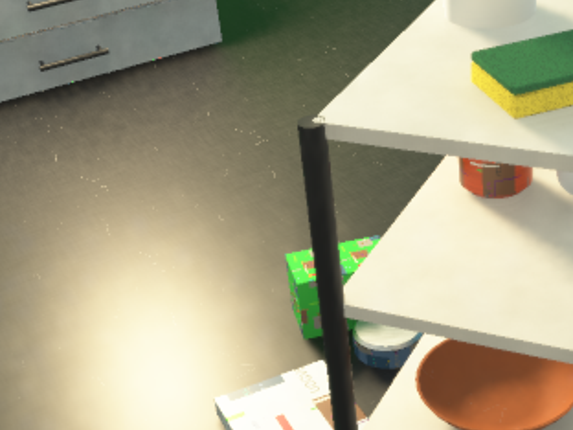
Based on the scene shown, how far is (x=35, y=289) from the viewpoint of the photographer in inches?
61.20

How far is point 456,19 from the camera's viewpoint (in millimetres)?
926

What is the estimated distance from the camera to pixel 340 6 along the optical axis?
93.01 inches

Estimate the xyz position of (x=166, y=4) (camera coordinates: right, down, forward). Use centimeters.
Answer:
(-22.4, -39.2, 215.2)

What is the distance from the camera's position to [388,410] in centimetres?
99.8

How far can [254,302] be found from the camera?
1.468 meters

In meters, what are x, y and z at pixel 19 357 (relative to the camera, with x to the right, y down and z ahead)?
(-0.333, 0.178, 1.423)

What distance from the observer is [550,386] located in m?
0.988

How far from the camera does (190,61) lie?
7.194 feet

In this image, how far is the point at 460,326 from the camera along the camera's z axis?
2.739ft

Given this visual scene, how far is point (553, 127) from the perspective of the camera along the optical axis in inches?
29.69

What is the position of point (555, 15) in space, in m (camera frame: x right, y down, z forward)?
(0.220, -0.163, 0.923)
